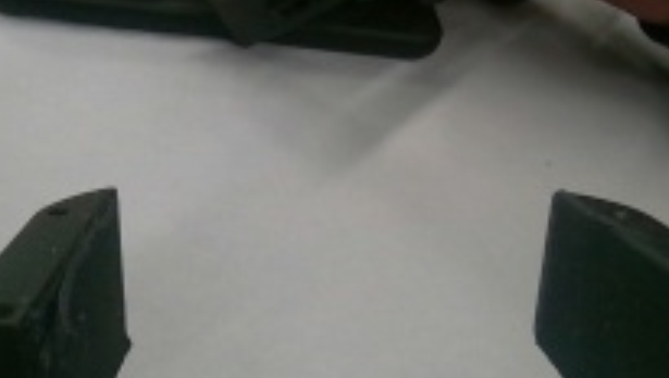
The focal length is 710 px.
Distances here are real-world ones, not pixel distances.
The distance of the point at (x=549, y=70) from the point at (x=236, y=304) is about 17.9cm.
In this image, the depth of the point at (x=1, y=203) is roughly 18.0cm.
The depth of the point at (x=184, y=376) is 17.2cm.
